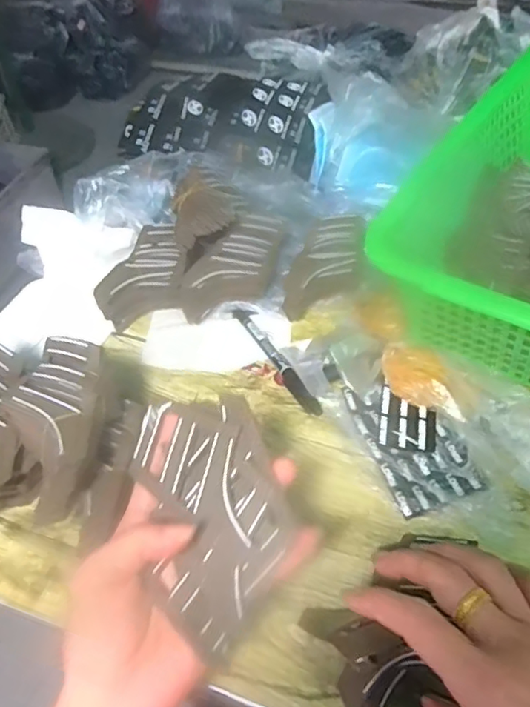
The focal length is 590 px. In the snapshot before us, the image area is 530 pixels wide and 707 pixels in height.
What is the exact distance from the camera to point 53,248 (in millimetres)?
556

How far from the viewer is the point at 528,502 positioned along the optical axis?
1.347 ft

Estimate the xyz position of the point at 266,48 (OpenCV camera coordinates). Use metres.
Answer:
(0.002, -0.394, 0.763)

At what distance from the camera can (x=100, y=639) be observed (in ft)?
0.916

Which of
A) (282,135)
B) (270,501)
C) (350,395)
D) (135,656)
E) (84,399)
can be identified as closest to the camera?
(135,656)

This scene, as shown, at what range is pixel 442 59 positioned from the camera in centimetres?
65.4

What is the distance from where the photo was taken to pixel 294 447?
44.9 centimetres

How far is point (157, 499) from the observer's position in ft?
1.070

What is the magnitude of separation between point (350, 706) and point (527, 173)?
485mm

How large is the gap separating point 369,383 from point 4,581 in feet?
0.986

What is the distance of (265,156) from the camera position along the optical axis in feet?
1.900

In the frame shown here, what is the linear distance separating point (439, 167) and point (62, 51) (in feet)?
6.655

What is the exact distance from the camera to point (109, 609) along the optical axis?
0.284m

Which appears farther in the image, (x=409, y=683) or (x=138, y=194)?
(x=138, y=194)

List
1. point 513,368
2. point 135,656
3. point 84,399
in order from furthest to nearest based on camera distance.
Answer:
point 513,368
point 84,399
point 135,656

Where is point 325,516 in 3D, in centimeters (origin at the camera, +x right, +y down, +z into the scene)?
(4.2, 11.5, 41.3)

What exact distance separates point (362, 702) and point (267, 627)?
0.071m

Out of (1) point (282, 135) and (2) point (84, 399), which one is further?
(1) point (282, 135)

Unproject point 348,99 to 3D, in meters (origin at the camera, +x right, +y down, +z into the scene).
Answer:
(0.082, -0.249, 0.579)

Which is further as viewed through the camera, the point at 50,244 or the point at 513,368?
the point at 50,244

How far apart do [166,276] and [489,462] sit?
30.4cm

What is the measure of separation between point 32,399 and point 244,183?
0.971 ft

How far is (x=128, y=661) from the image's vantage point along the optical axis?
281 millimetres
